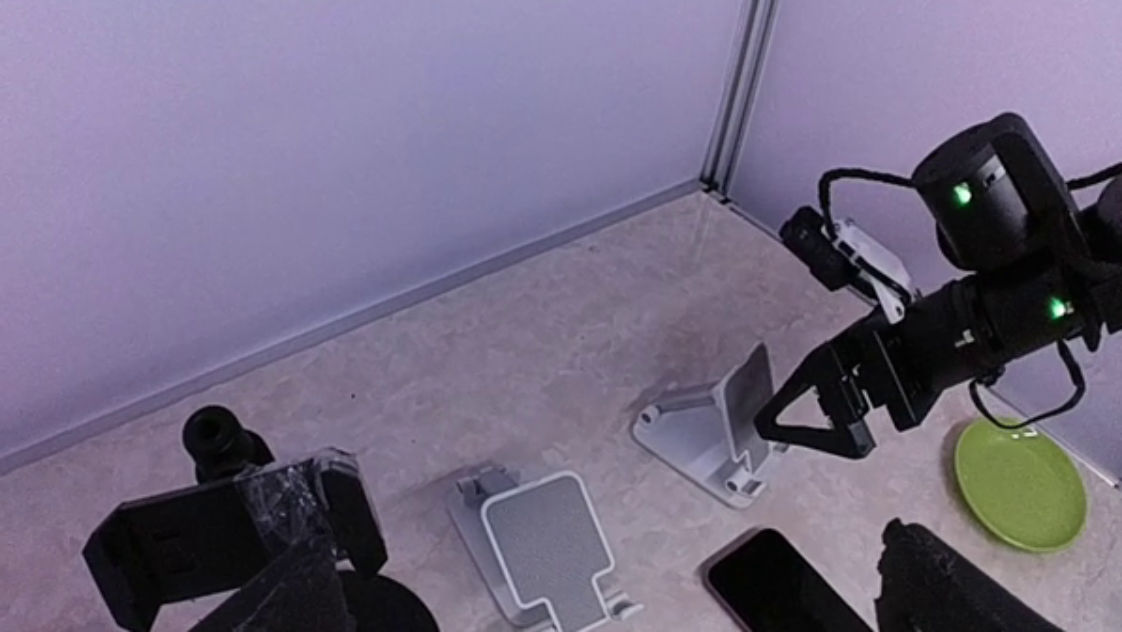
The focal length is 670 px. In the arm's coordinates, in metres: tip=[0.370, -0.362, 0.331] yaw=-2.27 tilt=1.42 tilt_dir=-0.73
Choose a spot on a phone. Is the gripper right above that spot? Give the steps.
Phone: at (782, 602)
Going straight down, the gripper lands: below the image
Offset right in the image ≈ 0.167 m
Offset up in the image ≈ 0.137 m
Image right, in the arm's axes = (cos(yaw), sin(yaw)) = (cos(-2.27), sin(-2.27)) = (-0.644, -0.765)
Image up, in the arm's axes = (-sin(yaw), cos(yaw)) = (0.765, -0.644)
Move = offset right × image right + offset up × image up = 0.167 × (-0.644, -0.765) + 0.137 × (0.765, -0.644) = (-0.003, -0.216) m
Goal = tip + move = (0.370, -0.362) + (-0.003, -0.216) = (0.367, -0.578) m
Length of the move = √((-0.003)² + (-0.216)²) = 0.216 m
Lined up (within 0.02 m)? 0.216 ≥ 0.02, so no
